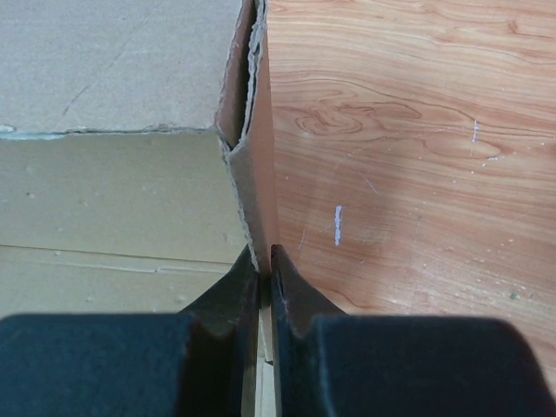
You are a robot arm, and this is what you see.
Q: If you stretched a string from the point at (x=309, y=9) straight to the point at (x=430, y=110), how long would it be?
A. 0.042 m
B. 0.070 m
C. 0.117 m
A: C
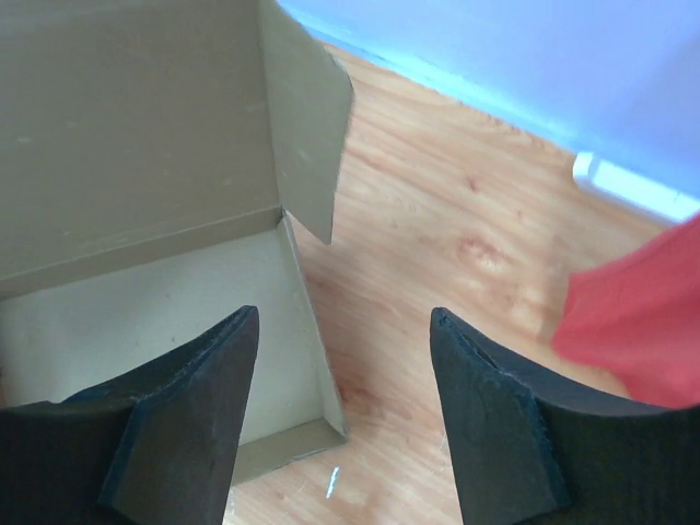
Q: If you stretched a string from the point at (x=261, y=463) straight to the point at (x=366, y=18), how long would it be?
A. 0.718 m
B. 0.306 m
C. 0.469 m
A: C
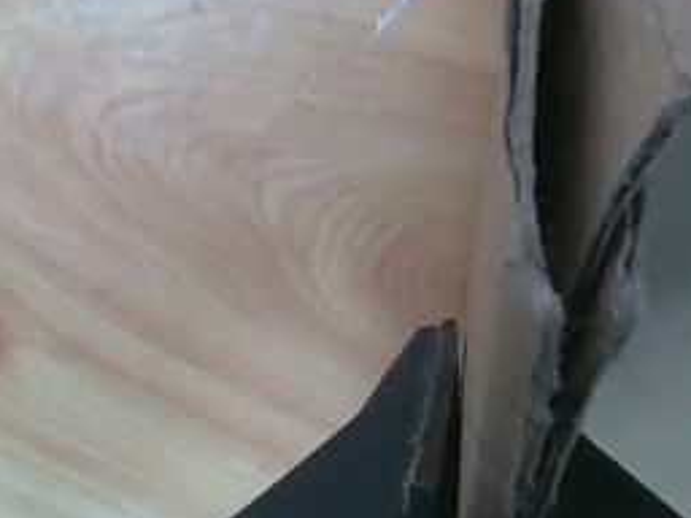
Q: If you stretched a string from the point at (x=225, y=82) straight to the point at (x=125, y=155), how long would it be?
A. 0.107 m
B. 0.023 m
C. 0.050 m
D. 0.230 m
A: B
